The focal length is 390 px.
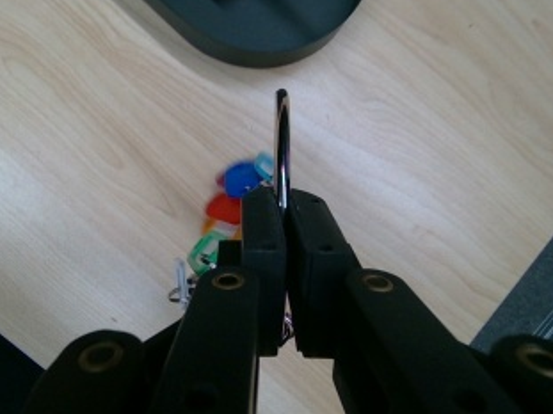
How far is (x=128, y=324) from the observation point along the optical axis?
0.255m

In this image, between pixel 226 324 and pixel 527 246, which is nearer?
pixel 226 324

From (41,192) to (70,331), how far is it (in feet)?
0.311

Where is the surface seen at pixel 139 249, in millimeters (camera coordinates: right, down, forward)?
(-93, 29, 257)

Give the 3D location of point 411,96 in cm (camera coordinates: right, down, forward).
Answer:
(9.9, -8.2, 29.3)

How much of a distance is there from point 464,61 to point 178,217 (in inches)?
9.56

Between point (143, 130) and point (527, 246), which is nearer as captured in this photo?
point (143, 130)

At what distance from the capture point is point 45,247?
0.806 ft

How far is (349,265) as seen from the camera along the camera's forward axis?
0.267 feet

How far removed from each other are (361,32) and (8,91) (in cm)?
24.9

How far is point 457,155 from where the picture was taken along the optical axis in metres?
0.300

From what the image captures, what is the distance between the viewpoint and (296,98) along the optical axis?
0.277 m

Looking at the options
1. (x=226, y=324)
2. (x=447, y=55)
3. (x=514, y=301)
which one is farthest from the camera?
(x=514, y=301)

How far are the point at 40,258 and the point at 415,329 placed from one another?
0.840 ft

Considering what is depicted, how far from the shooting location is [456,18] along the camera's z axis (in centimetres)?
30.0

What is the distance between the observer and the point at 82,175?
0.250m

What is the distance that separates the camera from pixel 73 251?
0.817 feet
